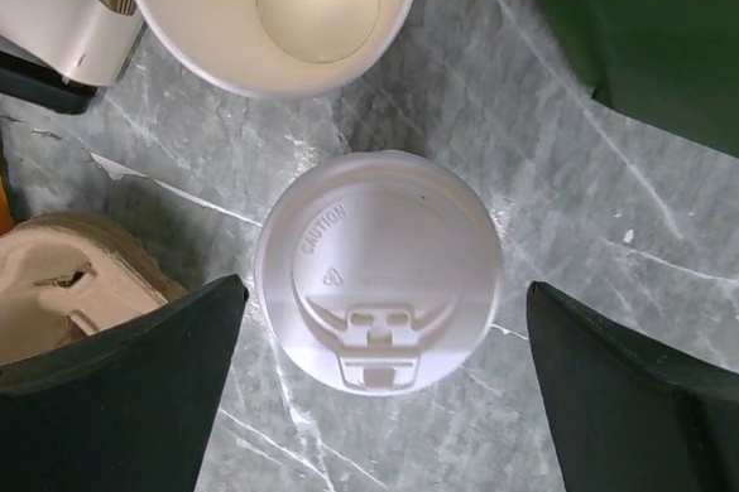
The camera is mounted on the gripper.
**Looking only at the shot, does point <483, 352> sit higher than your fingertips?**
no

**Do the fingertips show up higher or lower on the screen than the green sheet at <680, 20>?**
lower

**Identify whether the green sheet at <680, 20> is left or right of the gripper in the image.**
right

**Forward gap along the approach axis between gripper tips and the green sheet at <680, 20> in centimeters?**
7.6

